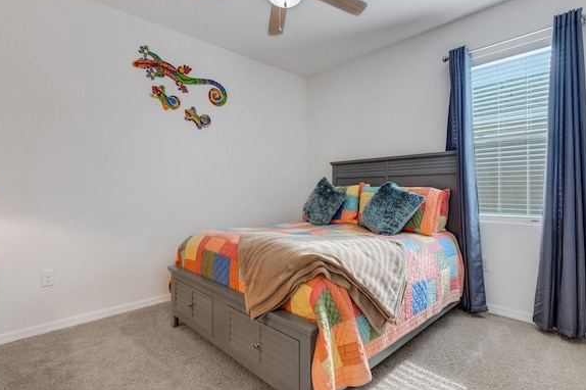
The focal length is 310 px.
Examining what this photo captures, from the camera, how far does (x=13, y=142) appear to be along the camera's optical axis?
7.32ft

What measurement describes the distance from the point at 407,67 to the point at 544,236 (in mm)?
1952

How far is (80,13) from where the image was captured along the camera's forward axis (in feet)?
8.13

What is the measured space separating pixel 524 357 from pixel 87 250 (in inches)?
125

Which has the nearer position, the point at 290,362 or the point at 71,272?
the point at 290,362

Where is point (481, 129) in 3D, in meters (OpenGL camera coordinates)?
(1.64, 0.57, -2.69)

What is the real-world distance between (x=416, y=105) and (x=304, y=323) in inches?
99.8

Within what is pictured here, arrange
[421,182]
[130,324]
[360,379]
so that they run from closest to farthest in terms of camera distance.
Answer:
1. [360,379]
2. [130,324]
3. [421,182]

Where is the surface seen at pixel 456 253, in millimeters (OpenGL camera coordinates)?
(1312, -469, -2485)

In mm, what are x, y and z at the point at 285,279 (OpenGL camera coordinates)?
(-35, -393, -1464)

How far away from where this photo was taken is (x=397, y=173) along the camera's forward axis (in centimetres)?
308

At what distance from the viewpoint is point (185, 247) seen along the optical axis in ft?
7.75

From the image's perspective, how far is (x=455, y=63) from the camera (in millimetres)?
2676

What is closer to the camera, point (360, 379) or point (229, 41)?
point (360, 379)

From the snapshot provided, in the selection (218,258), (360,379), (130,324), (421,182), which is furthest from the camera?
(421,182)

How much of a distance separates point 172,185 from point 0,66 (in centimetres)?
143

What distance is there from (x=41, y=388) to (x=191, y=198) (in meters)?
1.80

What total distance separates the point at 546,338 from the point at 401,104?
2.28 metres

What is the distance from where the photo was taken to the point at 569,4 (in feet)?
7.18

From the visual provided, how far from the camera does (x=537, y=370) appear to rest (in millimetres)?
1740

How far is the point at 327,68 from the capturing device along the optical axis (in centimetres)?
392

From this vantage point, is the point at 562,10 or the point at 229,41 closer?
the point at 562,10

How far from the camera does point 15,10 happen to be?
2.24 metres
